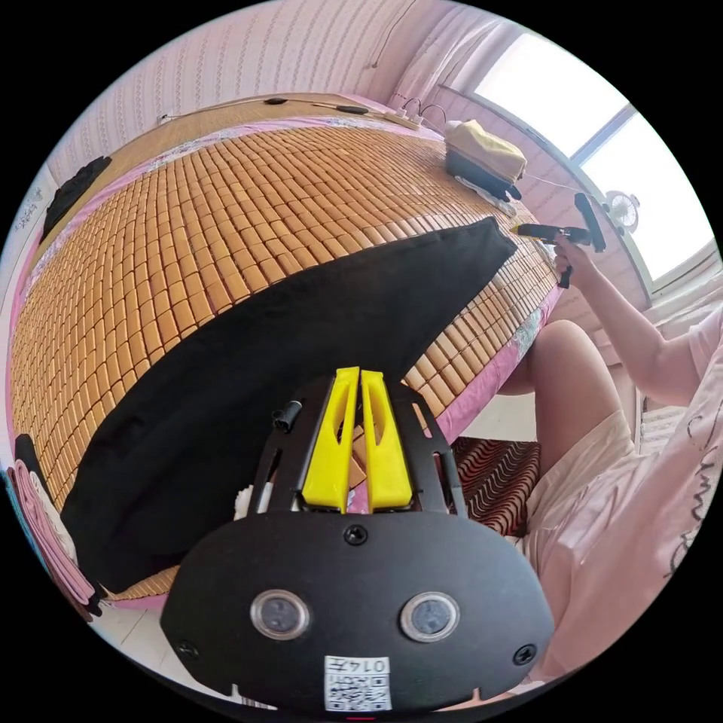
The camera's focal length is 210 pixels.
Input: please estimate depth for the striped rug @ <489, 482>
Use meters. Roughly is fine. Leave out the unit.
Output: 0.35
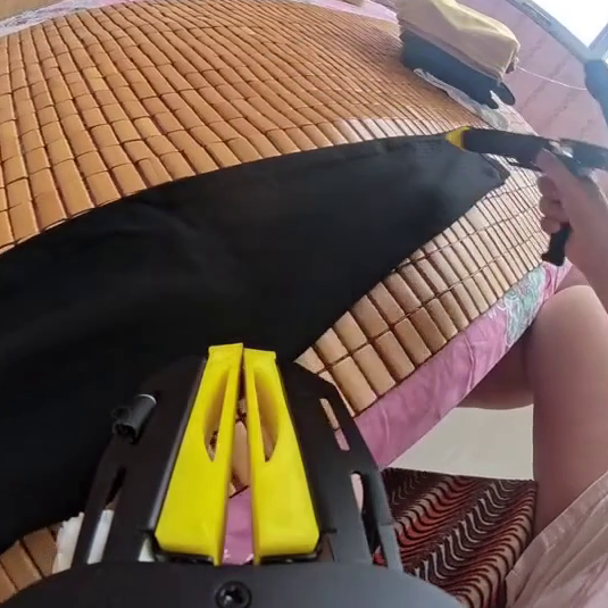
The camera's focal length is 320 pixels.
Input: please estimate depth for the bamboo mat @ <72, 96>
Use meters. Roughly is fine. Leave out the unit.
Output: 0.29
